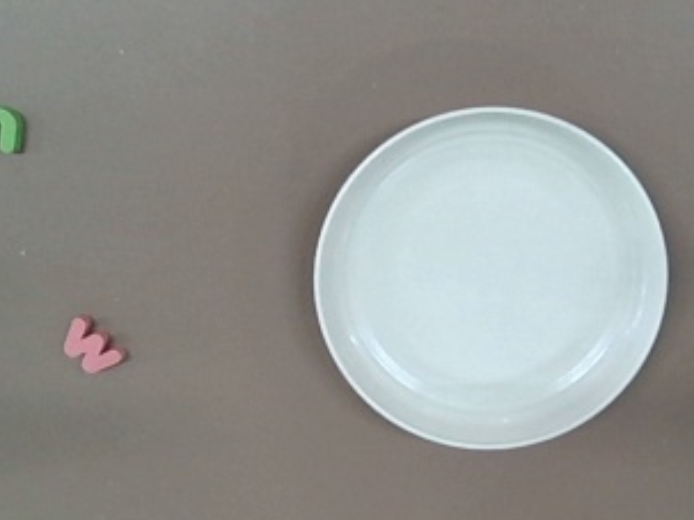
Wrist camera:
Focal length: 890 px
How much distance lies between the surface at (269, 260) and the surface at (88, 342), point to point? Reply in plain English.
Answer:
The distance of the surface at (269, 260) from the surface at (88, 342) is about 12.2 centimeters.
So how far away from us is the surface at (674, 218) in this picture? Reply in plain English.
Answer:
In camera coordinates, the surface at (674, 218) has a depth of 49.9 centimeters.
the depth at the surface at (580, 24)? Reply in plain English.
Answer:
In this image, the depth of the surface at (580, 24) is roughly 48.3 centimeters.
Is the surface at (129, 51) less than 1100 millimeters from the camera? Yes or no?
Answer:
Yes
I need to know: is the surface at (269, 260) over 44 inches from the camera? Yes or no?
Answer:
No
